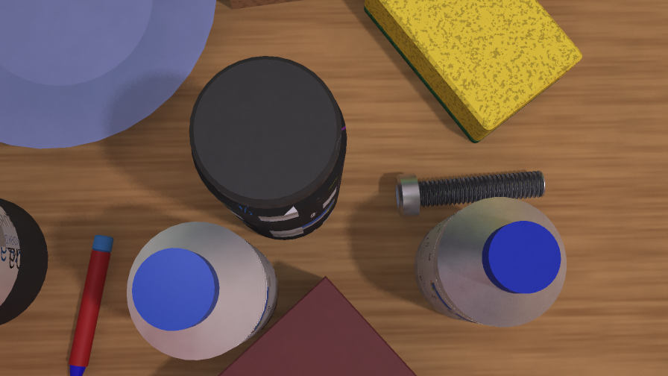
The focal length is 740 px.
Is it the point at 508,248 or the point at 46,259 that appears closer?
the point at 508,248

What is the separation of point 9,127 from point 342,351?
229mm

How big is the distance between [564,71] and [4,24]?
0.328 metres

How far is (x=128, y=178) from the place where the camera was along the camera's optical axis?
1.419 ft

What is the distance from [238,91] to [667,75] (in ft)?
0.954

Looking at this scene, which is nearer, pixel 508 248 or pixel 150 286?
pixel 150 286

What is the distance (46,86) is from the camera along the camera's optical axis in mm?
435

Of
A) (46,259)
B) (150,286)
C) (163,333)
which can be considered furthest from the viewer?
(46,259)

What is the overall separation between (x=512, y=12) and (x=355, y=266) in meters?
0.169

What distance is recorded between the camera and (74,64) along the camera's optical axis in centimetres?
43.8

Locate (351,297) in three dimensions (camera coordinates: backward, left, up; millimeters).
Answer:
(-425, -10, -63)

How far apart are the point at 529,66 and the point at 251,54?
163mm

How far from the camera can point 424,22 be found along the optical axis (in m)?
0.409

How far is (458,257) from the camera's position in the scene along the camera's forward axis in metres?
0.331

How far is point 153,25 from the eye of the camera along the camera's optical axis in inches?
17.32

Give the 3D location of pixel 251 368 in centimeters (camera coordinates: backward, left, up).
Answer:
(-35.8, 4.0, -8.8)

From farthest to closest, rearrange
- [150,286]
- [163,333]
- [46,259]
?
[46,259] > [163,333] > [150,286]

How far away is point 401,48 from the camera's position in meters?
0.434

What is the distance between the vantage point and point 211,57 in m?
0.444

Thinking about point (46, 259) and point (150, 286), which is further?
point (46, 259)

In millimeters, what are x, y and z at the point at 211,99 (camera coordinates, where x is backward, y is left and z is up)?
(-284, 47, 34)

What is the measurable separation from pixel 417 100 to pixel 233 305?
0.199 metres

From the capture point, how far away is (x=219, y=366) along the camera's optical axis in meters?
0.418
